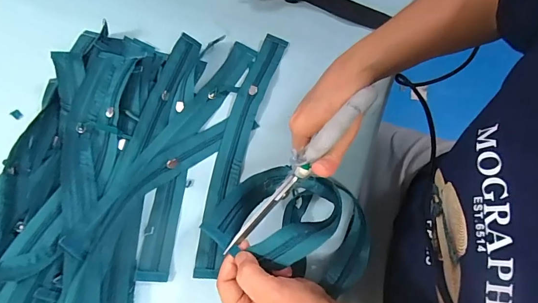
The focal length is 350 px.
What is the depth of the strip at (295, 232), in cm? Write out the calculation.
Edges: (221, 202), (367, 260)
Actual span ≈ 16.0 cm
Apparent span = √((367 − 221)² + (260 − 202)²) = 157 px
Depth = focal length × actual span ÷ apparent span = 350 × 16.0 ÷ 157 = 35.7 cm
